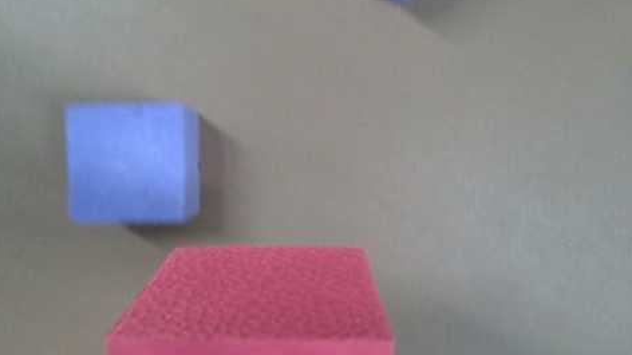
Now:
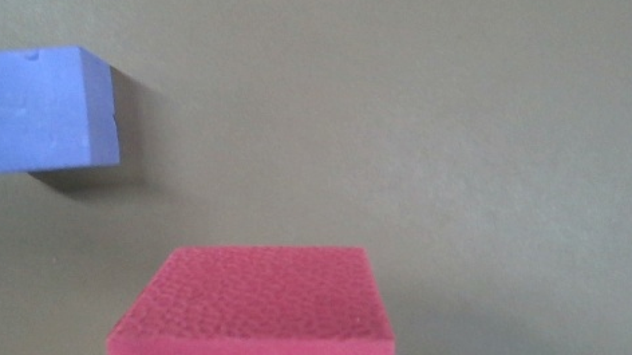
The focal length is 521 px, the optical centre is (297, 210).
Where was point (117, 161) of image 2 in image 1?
[198, 211]
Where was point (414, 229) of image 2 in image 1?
[483, 297]
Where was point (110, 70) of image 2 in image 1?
[200, 122]
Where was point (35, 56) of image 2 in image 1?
[139, 112]
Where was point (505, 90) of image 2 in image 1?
[587, 166]
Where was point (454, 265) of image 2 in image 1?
[520, 336]
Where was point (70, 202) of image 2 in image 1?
[148, 245]
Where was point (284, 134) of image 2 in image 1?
[363, 194]
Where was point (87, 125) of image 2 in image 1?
[184, 182]
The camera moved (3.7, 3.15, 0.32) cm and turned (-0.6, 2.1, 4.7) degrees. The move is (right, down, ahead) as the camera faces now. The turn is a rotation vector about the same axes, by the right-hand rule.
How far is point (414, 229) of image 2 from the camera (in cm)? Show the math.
Match in image 1: (483, 297)
Lens distortion: small
With the camera's turn undone = (483, 297) rotated by (0.6, -2.1, -4.7) degrees = (468, 276)
Shift in x = 468 - 414 = 54 px
Pixels from centre = 468 - 297 = 171 px
Depth = (focal length · move right - pixels from centre · move ahead) / shift = (521 · 3.7 - 171 · 0.32) / 54 = (1927.7 - 54.72) / 54 = 1872.98 / 54 = 34.7 cm
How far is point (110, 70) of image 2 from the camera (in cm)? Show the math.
Match in image 1: (200, 122)
Lens distortion: small
With the camera's turn undone = (200, 122) rotated by (0.6, -2.1, -4.7) degrees = (173, 125)
Shift in x = 173 - 110 = 63 px
Pixels from centre = 173 - 297 = -124 px
Depth = (focal length · move right - pixels from centre · move ahead) / shift = (521 · 3.7 - (-124) · 0.32) / 63 = (1927.7 - (-39.68)) / 63 = 1967.38 / 63 = 31.2 cm
